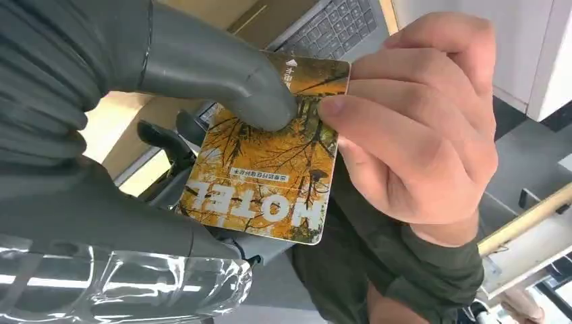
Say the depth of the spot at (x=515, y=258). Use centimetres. approximately 233.7 centimetres
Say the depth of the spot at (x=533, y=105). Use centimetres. approximately 32.0 centimetres
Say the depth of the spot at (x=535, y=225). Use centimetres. approximately 234.0 centimetres
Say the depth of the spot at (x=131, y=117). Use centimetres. approximately 41.8 centimetres
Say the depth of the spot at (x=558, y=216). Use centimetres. approximately 230.0 centimetres
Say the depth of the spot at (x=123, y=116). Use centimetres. approximately 41.1 centimetres
